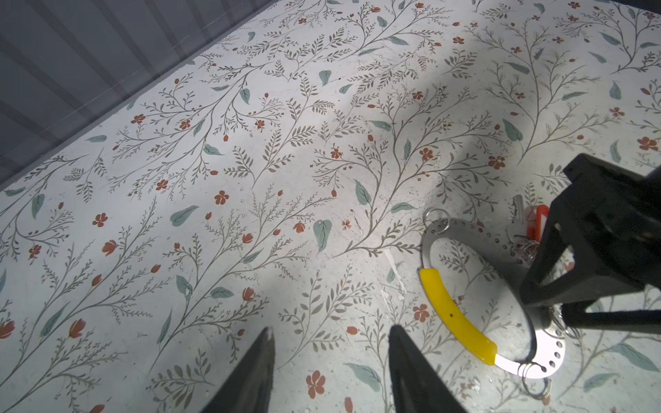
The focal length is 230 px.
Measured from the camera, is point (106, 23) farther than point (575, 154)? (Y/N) Y
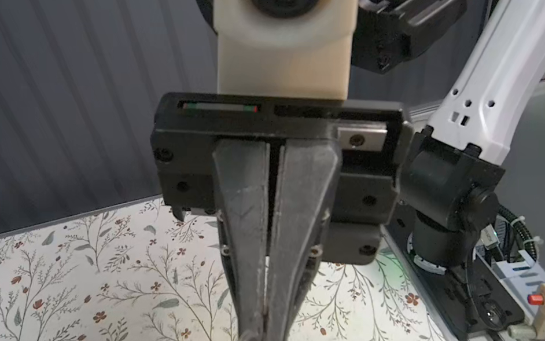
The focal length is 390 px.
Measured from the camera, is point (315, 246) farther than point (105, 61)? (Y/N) N
